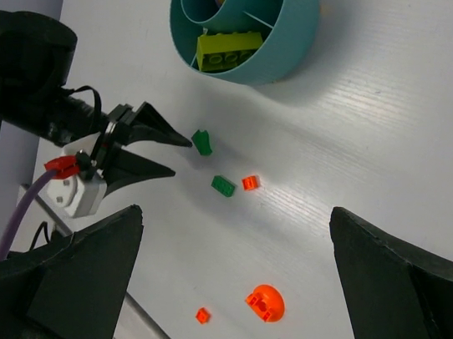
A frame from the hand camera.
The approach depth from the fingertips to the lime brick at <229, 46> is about 0.213 m.
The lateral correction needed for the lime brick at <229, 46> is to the left.
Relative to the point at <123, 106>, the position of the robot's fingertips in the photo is lower.
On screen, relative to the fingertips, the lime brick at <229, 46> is higher.
